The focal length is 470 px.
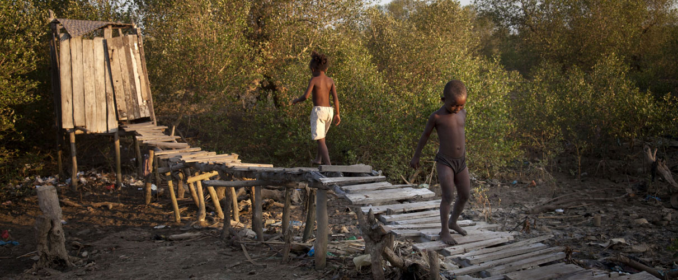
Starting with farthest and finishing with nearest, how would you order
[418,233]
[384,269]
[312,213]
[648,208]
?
1. [648,208]
2. [312,213]
3. [384,269]
4. [418,233]

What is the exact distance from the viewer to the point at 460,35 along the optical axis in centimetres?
1516

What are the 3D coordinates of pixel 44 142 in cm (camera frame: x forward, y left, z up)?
(1340, 835, -7)

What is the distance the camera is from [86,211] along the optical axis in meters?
10.6

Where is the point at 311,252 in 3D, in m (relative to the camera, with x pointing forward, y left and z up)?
(7.12, 0.42, -1.70)

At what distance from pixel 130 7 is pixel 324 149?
9977 mm

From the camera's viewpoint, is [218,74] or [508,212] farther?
[218,74]

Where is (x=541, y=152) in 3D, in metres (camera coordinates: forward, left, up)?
(13.84, -5.92, -0.35)

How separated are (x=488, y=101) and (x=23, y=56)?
10.4 metres

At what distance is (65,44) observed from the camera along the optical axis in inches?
433

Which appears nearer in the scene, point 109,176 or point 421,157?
point 421,157

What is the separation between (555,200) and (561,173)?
2.57m

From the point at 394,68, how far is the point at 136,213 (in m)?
7.53

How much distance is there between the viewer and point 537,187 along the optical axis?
11508mm

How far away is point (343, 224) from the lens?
30.2 ft

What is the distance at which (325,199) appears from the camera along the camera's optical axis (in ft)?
21.5

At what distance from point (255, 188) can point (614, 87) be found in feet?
33.1

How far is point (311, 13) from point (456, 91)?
9047mm

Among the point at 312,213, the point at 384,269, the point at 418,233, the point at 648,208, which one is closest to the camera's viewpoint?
the point at 418,233

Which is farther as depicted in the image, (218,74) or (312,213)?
(218,74)

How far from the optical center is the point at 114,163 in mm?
13656

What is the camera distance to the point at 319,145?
287 inches

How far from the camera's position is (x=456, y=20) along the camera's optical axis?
50.2 feet
